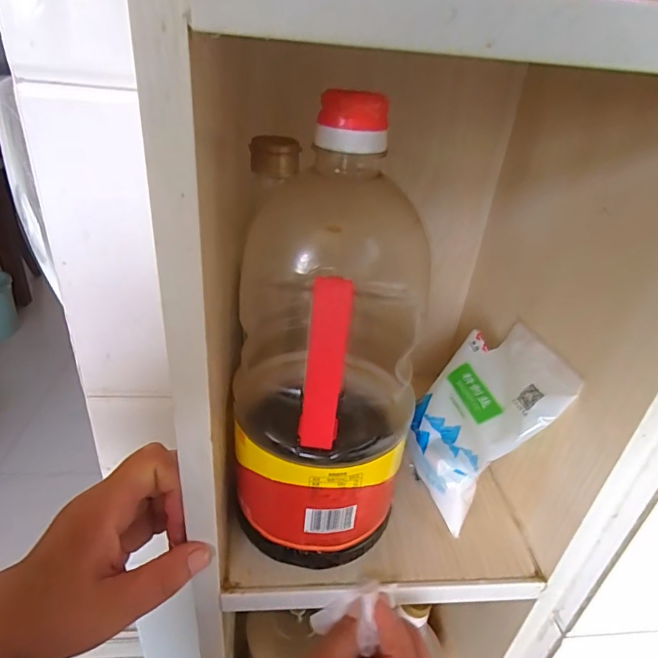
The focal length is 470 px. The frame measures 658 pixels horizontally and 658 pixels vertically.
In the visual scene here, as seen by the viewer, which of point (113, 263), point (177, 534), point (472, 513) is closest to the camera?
point (177, 534)

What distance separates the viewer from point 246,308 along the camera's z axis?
27.8cm

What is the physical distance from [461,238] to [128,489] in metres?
0.34

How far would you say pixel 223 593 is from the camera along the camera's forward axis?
0.29m

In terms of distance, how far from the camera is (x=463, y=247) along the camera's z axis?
0.44 meters

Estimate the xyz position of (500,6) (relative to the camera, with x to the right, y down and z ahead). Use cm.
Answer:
(5.1, -9.7, 14.1)

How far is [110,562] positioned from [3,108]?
0.84 meters

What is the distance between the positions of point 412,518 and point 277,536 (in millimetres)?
120

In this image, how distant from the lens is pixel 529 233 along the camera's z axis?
1.189ft

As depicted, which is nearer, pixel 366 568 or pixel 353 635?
pixel 353 635

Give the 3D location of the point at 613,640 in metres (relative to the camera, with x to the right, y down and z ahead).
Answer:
(0.316, 0.345, 0.520)

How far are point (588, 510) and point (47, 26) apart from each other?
1.714ft

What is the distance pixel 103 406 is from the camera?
0.51 metres

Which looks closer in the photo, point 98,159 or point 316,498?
point 316,498

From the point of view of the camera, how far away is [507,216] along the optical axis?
399 mm

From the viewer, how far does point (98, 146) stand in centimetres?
38.8

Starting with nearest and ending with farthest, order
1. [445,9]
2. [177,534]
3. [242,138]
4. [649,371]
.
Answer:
[445,9], [649,371], [177,534], [242,138]

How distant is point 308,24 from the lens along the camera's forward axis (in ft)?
0.46

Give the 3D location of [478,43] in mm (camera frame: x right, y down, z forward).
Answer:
(46, -89, 145)

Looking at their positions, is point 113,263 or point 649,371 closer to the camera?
point 649,371

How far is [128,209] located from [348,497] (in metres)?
0.31

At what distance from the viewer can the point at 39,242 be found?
33.75 inches

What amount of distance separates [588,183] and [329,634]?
12.76 inches
